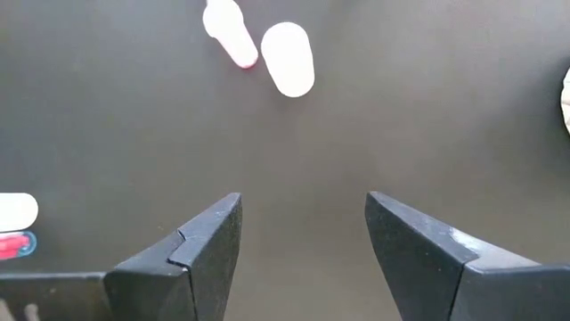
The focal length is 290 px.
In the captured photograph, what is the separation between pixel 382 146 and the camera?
0.754ft

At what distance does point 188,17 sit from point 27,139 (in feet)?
0.656

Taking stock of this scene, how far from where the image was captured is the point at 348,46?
245 millimetres

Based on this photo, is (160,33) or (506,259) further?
(160,33)

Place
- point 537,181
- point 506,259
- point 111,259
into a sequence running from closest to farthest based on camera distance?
point 506,259 → point 537,181 → point 111,259

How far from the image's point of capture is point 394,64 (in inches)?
9.32

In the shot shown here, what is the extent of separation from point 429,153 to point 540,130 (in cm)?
8.1

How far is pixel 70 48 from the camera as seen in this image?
0.950 ft

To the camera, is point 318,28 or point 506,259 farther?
point 318,28

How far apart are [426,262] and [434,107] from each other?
18.8 centimetres

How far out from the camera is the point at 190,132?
0.843 feet

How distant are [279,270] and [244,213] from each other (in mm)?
53

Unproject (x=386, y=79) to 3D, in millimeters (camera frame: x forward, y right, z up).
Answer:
(236, 84, 66)

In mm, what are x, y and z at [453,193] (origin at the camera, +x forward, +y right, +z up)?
(218, 128, -25)

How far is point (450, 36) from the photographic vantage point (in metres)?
0.233

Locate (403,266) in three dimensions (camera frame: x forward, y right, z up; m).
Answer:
(0.084, 0.035, -0.031)

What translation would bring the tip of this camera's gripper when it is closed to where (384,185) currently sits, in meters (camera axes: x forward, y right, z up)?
(0.117, 0.067, 0.000)

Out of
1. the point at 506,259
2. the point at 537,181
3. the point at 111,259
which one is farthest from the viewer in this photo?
the point at 111,259

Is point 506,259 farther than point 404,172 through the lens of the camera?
No

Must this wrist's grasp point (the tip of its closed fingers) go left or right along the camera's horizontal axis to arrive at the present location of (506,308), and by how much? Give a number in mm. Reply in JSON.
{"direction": "right", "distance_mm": 29}

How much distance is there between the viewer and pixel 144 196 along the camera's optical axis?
256 millimetres

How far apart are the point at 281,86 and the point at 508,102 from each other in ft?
0.574

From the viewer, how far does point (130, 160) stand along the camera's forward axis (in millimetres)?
263

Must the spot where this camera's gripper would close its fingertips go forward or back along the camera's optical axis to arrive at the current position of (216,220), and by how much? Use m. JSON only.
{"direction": "back", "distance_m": 0.029}

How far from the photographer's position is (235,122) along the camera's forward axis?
252mm

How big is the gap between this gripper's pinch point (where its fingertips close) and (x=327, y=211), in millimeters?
125

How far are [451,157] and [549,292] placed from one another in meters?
0.199
